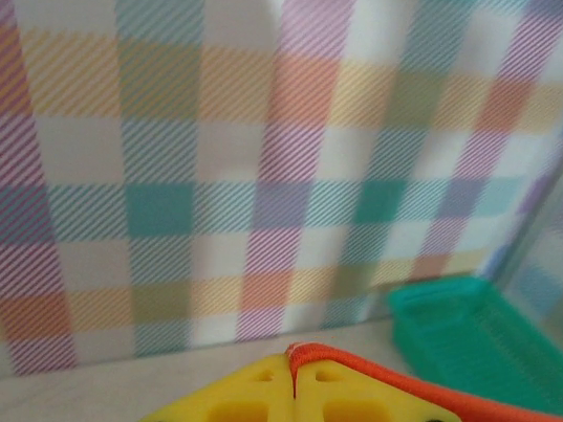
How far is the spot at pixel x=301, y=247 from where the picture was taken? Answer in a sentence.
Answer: The spot at pixel x=301, y=247 appears at a camera distance of 26.9 inches.
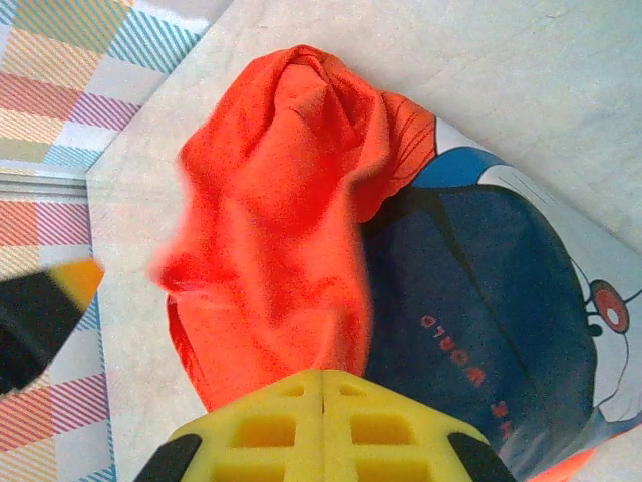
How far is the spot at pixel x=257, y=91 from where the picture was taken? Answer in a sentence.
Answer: The spot at pixel x=257, y=91 appears at a camera distance of 10.6 inches.
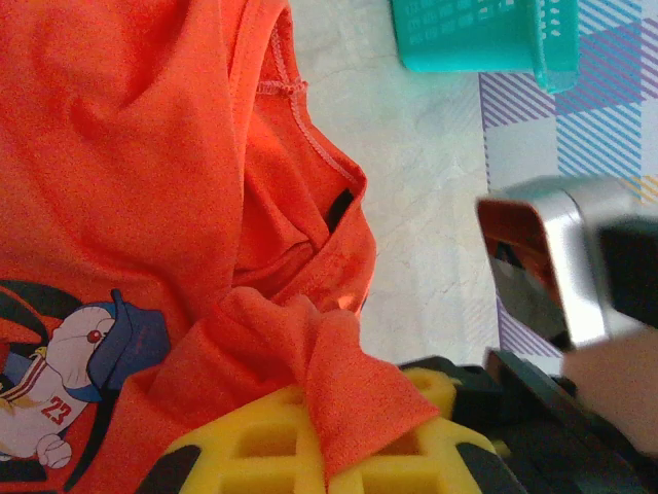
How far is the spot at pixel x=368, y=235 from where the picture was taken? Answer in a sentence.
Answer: The spot at pixel x=368, y=235 appears at a camera distance of 9.9 inches.
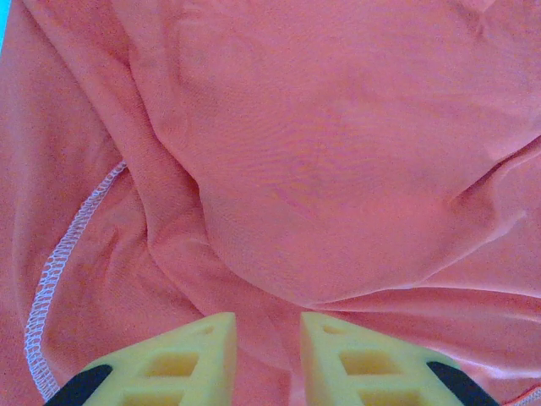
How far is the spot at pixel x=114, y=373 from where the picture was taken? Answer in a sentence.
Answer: The spot at pixel x=114, y=373 appears at a camera distance of 2.4 inches.
